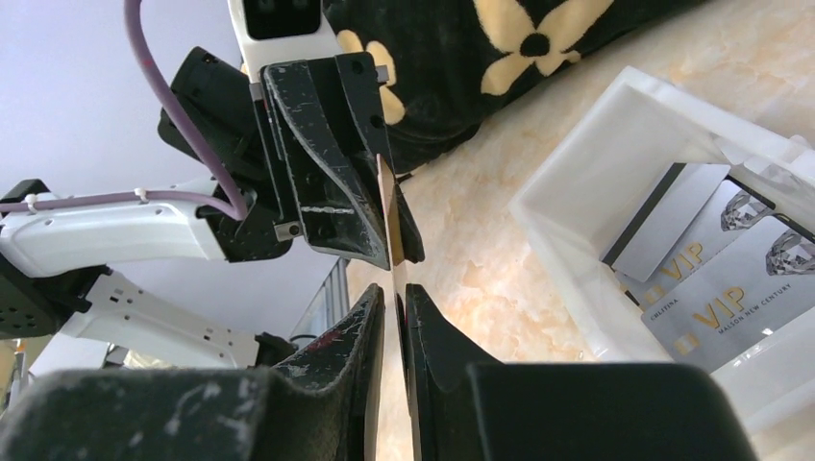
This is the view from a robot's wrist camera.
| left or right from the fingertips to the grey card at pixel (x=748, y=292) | Right |
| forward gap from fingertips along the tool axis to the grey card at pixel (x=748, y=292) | 1.2 inches |
